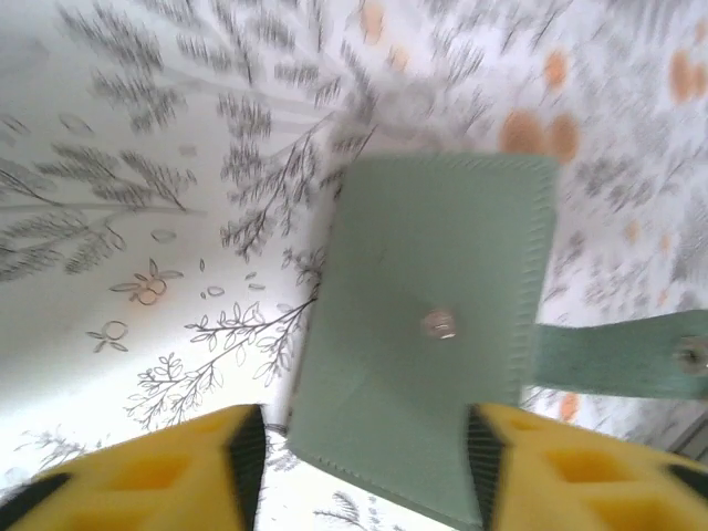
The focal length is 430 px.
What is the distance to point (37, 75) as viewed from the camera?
11.1 cm

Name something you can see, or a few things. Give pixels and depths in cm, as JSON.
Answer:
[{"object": "card holder", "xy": [426, 332], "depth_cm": 12.8}]

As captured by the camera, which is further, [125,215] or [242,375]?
[242,375]

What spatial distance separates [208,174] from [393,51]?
0.094 metres

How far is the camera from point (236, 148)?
0.141 m

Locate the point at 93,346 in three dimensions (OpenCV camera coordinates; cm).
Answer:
(-7.5, 2.3, 12.1)

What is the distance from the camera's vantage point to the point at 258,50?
14.4cm

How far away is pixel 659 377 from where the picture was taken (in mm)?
108

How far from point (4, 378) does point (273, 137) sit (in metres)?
0.104

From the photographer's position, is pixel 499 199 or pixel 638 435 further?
pixel 638 435

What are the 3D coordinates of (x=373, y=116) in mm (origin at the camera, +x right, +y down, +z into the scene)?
(6, -60, 172)

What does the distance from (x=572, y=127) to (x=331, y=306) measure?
0.644 ft

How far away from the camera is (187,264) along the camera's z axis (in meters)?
0.135

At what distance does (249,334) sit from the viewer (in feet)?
0.485

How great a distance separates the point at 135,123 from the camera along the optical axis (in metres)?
0.124

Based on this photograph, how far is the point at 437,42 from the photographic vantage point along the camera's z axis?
0.620ft

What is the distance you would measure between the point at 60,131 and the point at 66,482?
0.093 meters

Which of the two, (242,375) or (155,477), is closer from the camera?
(155,477)
